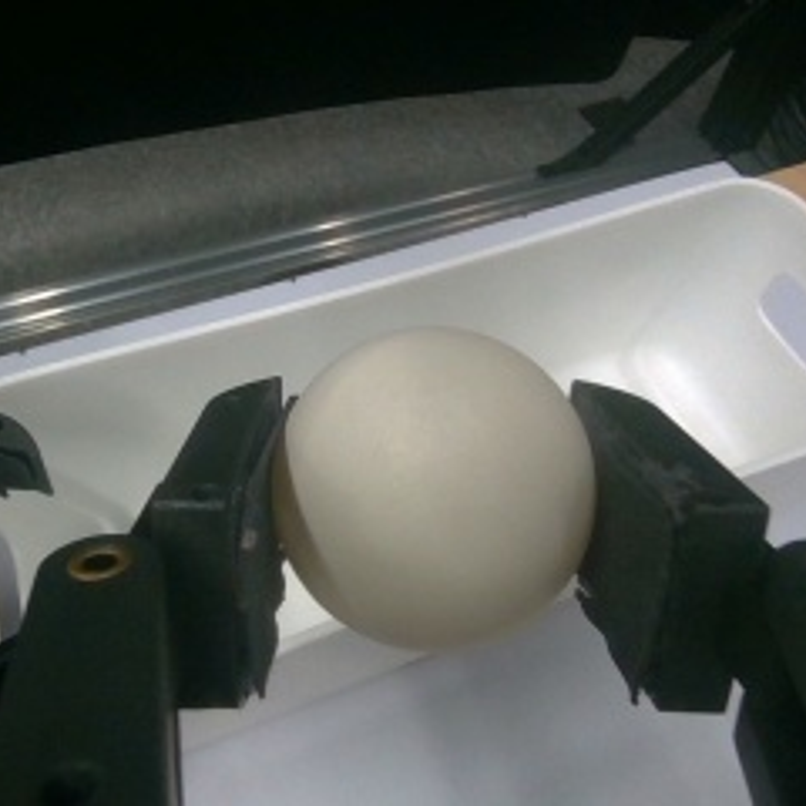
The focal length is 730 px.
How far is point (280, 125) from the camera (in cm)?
139.2
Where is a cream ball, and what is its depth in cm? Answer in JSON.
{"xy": [438, 488], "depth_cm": 8.4}
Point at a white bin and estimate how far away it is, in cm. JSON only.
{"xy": [720, 273], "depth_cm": 27.7}
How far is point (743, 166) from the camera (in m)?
1.347
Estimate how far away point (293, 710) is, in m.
0.244
